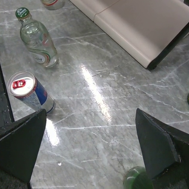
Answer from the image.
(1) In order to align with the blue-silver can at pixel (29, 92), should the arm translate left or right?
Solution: Left.
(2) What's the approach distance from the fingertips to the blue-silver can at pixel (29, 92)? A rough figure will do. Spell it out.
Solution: Ten centimetres.
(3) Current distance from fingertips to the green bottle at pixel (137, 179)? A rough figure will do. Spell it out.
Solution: Eighteen centimetres.
